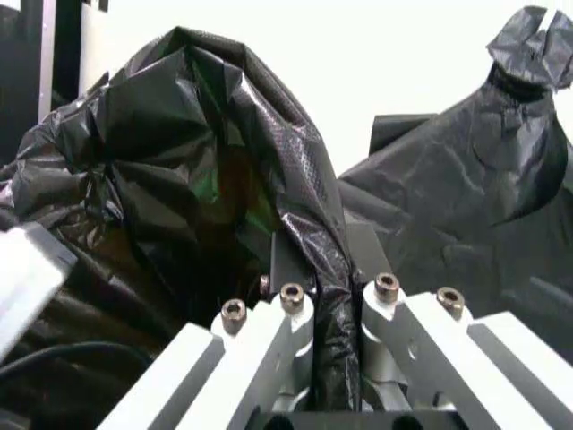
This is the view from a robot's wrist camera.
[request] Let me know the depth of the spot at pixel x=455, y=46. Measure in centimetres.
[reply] 31 cm
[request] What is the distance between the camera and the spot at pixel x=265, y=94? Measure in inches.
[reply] 5 in
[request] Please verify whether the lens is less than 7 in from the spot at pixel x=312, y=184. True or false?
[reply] true
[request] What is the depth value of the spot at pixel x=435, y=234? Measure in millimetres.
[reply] 312 mm
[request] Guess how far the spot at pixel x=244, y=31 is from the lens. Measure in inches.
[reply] 17 in
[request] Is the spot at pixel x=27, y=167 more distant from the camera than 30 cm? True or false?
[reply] false
